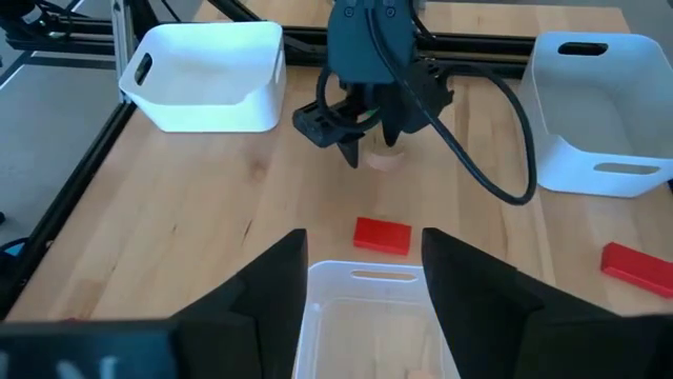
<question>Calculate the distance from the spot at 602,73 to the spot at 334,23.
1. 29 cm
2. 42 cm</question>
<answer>2</answer>
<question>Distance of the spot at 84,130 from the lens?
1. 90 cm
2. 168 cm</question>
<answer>2</answer>
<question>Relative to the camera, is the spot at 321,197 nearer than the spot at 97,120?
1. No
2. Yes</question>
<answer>2</answer>
